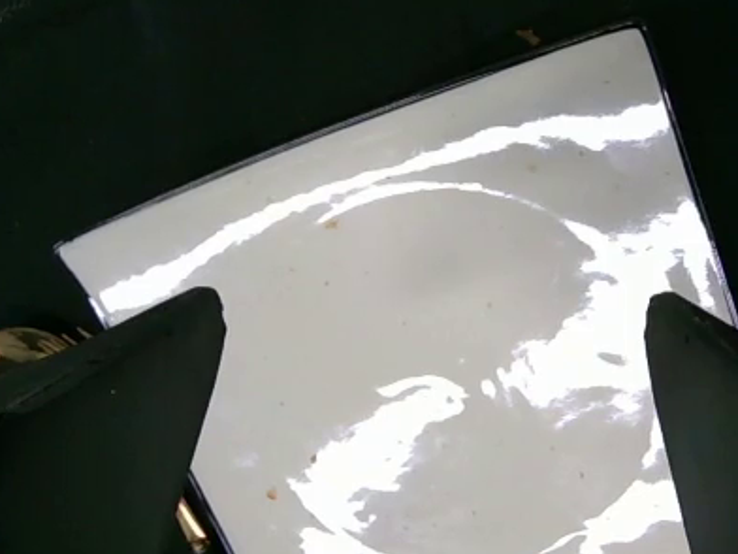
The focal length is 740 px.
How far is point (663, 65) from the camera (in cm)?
24.7
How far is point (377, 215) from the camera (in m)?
0.26
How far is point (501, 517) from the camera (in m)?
0.28
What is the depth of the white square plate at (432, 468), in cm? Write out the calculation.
Actual span ≈ 20.9 cm
Edge pixels: (197, 476), (721, 286)
Span in pixels = √((721 - 197)² + (476 - 286)²) = 557 px
Distance = focal length × actual span / span in pixels = 740 × 20.9 / 557 = 27.8 cm
